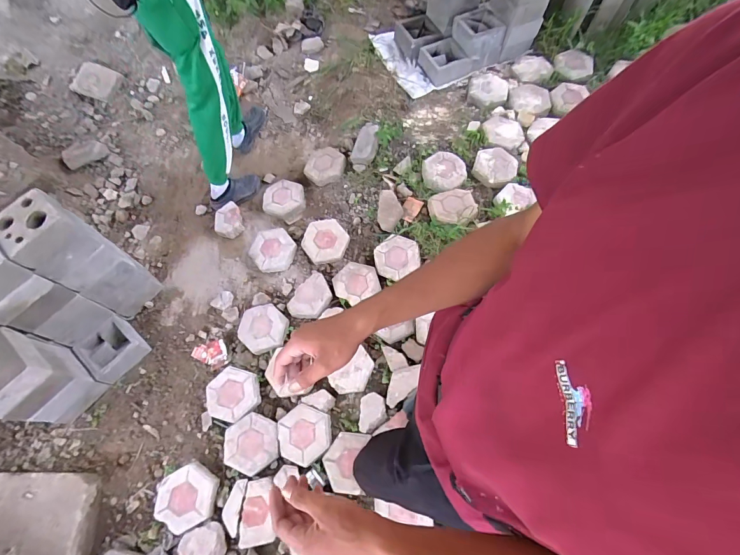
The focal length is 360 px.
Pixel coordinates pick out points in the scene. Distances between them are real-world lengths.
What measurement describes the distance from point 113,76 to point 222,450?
205.7 cm

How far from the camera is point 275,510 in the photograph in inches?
17.07

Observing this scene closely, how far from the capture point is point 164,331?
1.603 metres

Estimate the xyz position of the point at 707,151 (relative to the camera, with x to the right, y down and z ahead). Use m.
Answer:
(0.157, -0.059, 0.169)

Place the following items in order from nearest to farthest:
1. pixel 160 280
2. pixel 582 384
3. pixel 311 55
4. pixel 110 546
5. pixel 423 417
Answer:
1. pixel 582 384
2. pixel 423 417
3. pixel 110 546
4. pixel 160 280
5. pixel 311 55

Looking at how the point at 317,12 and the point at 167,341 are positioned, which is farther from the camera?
the point at 317,12

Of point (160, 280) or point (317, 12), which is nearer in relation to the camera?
point (160, 280)

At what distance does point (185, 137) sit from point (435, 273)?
2.037 meters

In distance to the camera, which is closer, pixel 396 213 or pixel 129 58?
pixel 396 213

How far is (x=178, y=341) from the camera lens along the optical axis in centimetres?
157.8

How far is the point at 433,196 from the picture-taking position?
1.664 meters

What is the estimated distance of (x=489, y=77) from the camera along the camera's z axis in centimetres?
202.0

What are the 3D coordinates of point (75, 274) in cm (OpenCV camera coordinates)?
(-106.2, -1.0, 130.5)

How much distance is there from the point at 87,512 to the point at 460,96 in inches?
96.84

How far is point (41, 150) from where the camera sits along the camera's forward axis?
189.6cm

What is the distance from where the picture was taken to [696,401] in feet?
0.489

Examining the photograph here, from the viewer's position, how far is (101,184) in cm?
187.5

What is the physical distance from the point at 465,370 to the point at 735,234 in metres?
0.237

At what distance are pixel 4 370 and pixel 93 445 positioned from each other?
0.489 meters

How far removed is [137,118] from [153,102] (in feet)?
0.408

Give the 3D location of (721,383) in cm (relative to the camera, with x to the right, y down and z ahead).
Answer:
(13.8, 4.2, 14.2)

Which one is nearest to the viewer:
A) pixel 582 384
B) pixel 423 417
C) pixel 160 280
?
pixel 582 384

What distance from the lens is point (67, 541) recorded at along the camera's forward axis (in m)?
1.245
